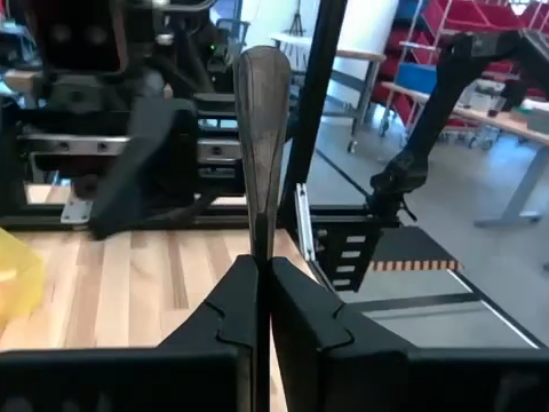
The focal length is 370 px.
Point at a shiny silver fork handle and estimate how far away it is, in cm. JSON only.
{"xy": [262, 73], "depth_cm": 10.6}
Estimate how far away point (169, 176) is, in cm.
19.1
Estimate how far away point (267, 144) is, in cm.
10.5
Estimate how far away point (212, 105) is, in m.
0.194
